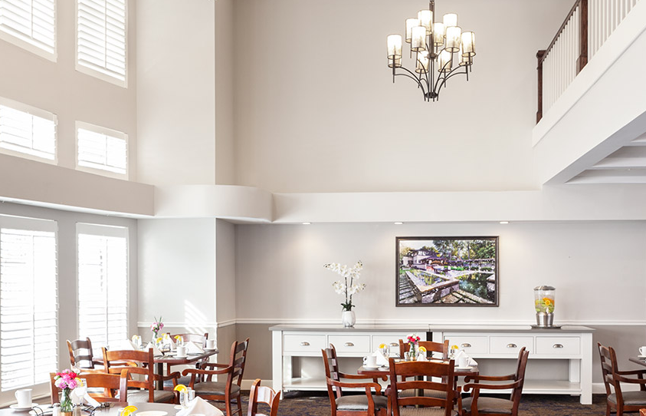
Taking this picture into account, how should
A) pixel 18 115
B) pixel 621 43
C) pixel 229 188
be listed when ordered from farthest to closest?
pixel 229 188
pixel 18 115
pixel 621 43

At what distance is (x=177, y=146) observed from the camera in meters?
10.1

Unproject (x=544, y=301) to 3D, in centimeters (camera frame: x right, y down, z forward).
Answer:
(316, 133, 988)

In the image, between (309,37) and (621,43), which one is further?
(309,37)

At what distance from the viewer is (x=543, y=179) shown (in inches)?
379

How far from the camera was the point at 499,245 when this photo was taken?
10.4 m

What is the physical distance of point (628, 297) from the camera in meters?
10.1

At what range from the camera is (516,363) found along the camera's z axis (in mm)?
10215

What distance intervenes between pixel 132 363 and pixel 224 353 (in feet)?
10.2

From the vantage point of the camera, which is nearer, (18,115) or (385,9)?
(18,115)

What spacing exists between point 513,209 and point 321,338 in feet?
10.7

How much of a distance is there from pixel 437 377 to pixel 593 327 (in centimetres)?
415

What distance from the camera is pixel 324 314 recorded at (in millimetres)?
10631

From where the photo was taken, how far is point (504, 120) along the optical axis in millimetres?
10642

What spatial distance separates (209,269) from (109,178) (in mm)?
1908

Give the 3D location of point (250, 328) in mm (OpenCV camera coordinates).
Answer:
(-1099, 1838, 10696)

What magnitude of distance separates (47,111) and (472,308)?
20.9 feet

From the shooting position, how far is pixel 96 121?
9.40 meters

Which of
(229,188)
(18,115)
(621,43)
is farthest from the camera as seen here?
(229,188)

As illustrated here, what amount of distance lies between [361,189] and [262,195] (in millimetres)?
1697

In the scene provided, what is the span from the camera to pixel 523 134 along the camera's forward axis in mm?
10604

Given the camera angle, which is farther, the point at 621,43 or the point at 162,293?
the point at 162,293

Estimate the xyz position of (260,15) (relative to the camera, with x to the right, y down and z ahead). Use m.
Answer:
(-0.97, -3.00, 11.14)
